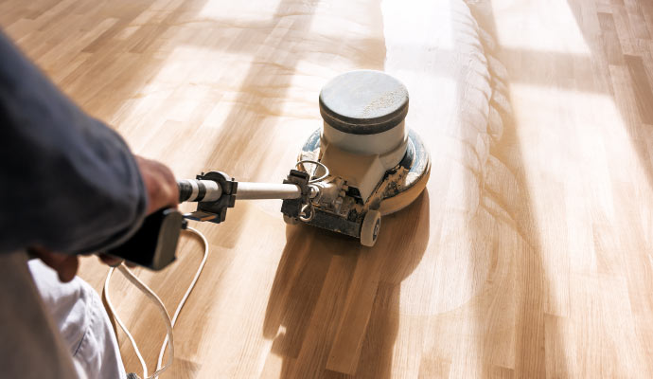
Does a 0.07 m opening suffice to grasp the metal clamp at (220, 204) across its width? no
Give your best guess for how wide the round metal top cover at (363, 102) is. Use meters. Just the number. 0.24
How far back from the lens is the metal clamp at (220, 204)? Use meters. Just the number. 1.62
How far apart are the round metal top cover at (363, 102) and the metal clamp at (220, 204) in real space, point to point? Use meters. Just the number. 0.71
